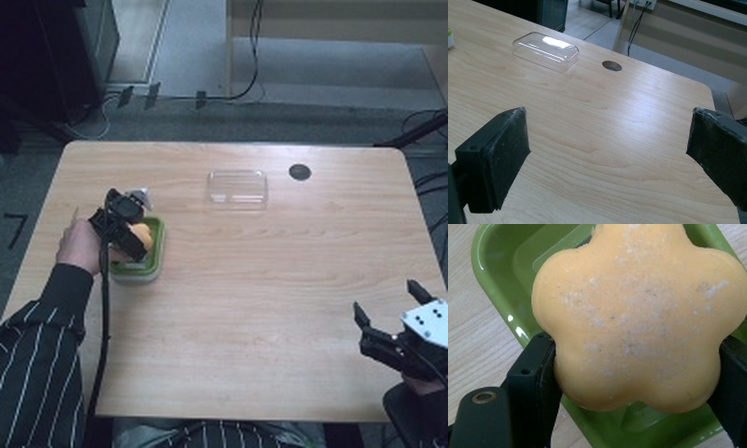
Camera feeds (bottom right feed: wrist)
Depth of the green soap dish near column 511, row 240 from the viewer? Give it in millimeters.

About 119 mm

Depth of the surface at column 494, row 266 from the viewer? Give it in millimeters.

About 114 mm

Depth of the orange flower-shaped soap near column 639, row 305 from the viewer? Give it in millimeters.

About 74 mm

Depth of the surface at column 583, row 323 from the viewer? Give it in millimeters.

About 76 mm

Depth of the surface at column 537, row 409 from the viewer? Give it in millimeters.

About 73 mm

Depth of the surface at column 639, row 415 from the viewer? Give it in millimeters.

About 139 mm

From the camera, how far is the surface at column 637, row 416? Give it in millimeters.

About 139 mm

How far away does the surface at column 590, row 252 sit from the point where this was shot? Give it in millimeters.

About 77 mm

